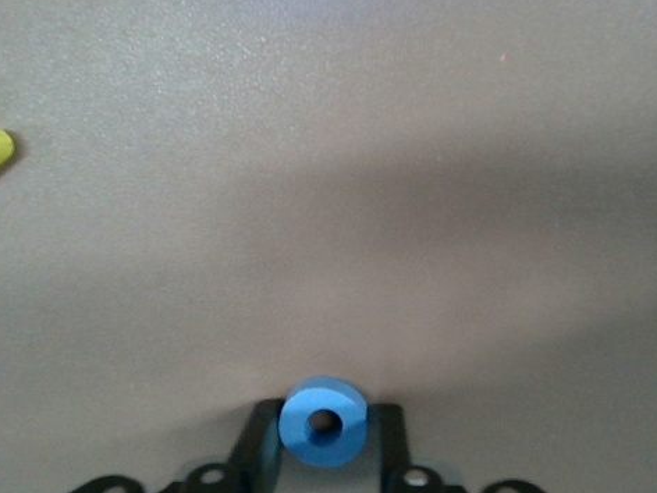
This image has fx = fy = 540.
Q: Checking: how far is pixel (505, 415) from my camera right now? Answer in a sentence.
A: Pixel (505, 415) sits 0.152m from the camera.
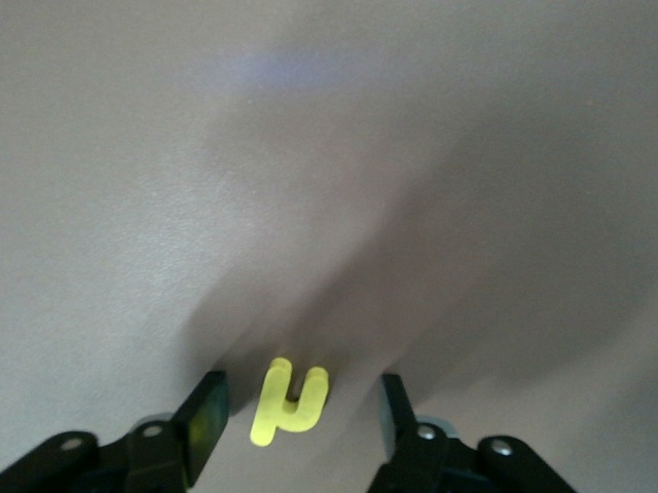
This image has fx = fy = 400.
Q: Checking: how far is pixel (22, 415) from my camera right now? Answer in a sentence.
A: Pixel (22, 415) sits 0.159m from the camera.
